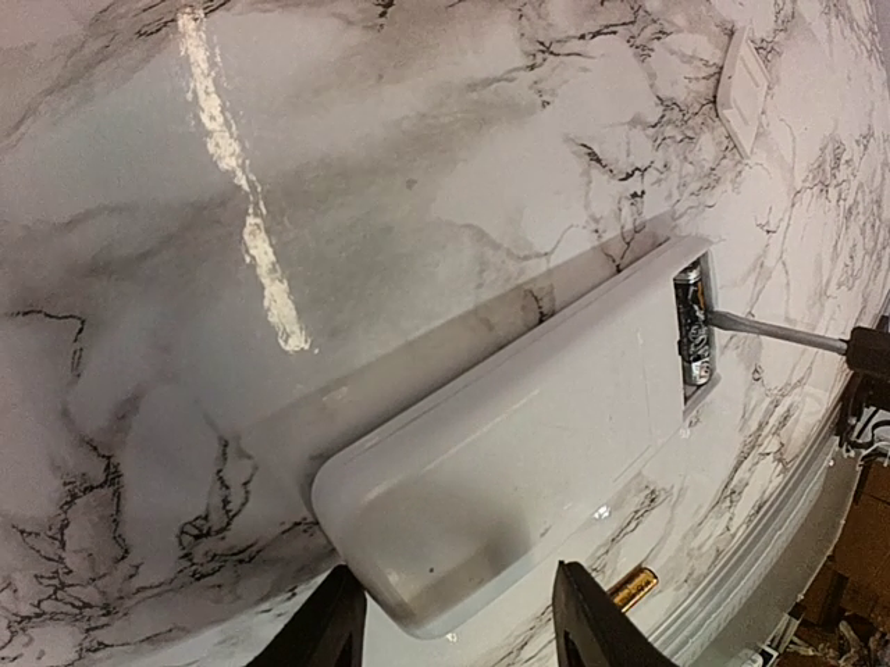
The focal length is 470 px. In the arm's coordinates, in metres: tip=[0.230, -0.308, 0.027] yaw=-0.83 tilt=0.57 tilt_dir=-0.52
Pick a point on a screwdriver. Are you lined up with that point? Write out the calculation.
Screwdriver: pixel (864, 360)
Spot straight below the gripper: (458, 587)
Gap right in the image ~ 0.101 m
Gap up in the image ~ 0.044 m
Image right, in the arm's axes = (cos(yaw), sin(yaw)) = (cos(-0.83), sin(-0.83)) = (0.675, -0.738)
Image up, in the arm's axes = (-sin(yaw), cos(yaw)) = (0.738, 0.675)
Move = gap right * image right + gap up * image up = 0.101 * (0.675, -0.738) + 0.044 * (0.738, 0.675) = (0.101, -0.045) m
Goal = tip + move = (0.230, -0.308) + (0.101, -0.045) = (0.331, -0.353) m
Distance to move = sqrt(0.101**2 + (-0.045)**2) = 0.111 m
Lined up (within 0.02 m)? 0.111 >= 0.02, so no
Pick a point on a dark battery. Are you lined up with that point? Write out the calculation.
Dark battery: pixel (687, 284)
Spot straight below the gripper: (458, 587)
Gap right in the image ~ 0.084 m
Gap up in the image ~ 0.058 m
Image right, in the arm's axes = (cos(yaw), sin(yaw)) = (cos(-0.83), sin(-0.83)) = (0.675, -0.738)
Image up, in the arm's axes = (-sin(yaw), cos(yaw)) = (0.738, 0.675)
Move = gap right * image right + gap up * image up = 0.084 * (0.675, -0.738) + 0.058 * (0.738, 0.675) = (0.100, -0.023) m
Goal = tip + move = (0.230, -0.308) + (0.100, -0.023) = (0.330, -0.331) m
Distance to move = sqrt(0.100**2 + (-0.023)**2) = 0.103 m
Lined up (within 0.02 m)? 0.103 >= 0.02, so no
